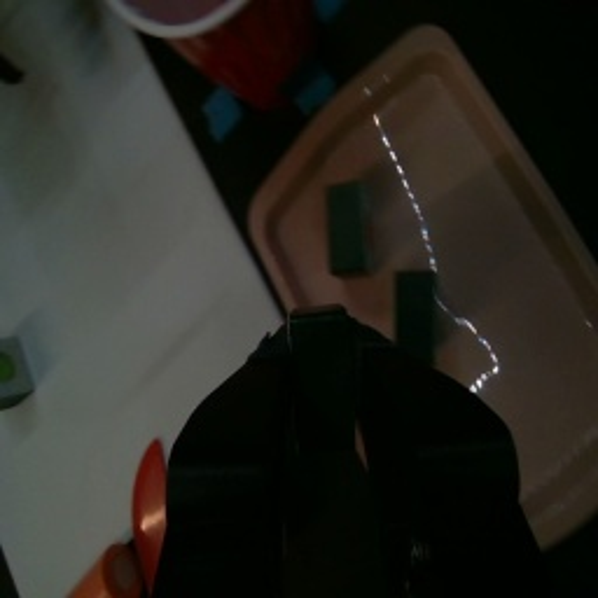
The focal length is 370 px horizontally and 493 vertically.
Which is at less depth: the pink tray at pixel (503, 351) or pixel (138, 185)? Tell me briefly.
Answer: Going with the pink tray at pixel (503, 351).
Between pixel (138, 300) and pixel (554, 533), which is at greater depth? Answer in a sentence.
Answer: I think pixel (138, 300).
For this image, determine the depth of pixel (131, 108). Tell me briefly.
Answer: About 270 mm.
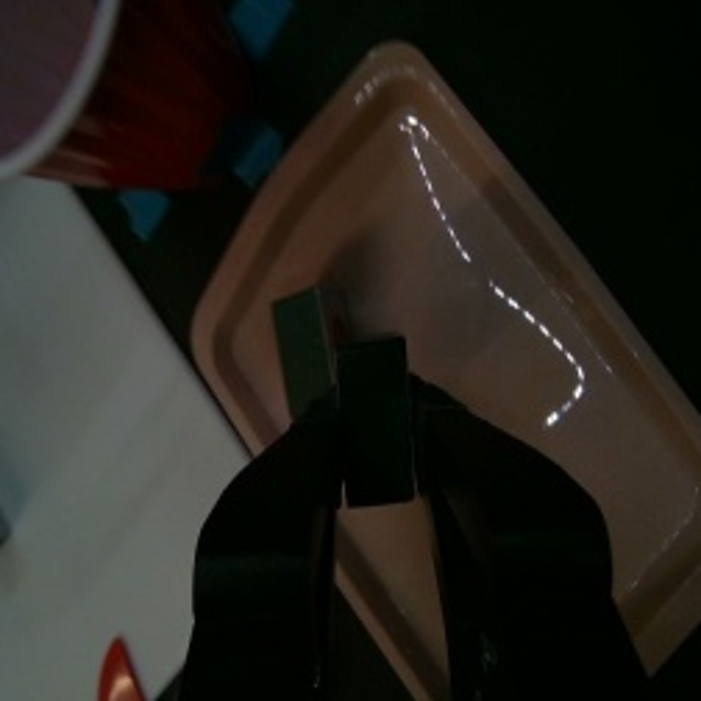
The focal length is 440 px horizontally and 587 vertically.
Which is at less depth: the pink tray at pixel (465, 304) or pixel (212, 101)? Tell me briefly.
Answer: Going with pixel (212, 101).
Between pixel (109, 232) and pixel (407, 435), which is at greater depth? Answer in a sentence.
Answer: I think pixel (109, 232).
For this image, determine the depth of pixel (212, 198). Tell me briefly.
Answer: About 222 mm.
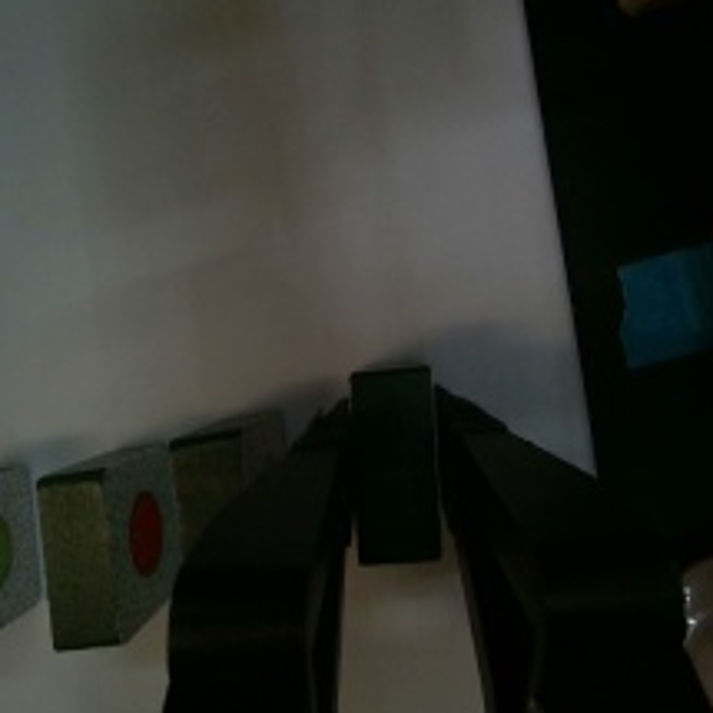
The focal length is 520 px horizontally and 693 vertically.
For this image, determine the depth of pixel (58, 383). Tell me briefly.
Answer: About 179 mm.
